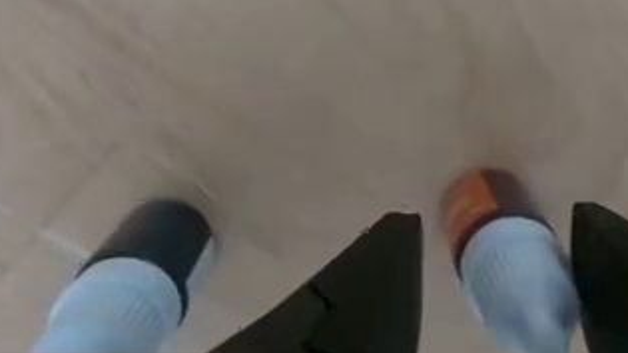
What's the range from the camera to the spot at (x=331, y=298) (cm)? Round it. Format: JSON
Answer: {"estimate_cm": 7}
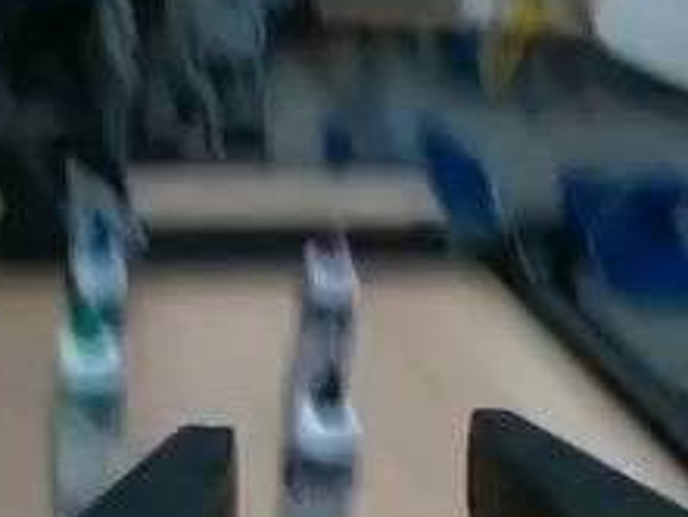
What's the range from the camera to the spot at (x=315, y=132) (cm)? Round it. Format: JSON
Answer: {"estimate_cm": 271}
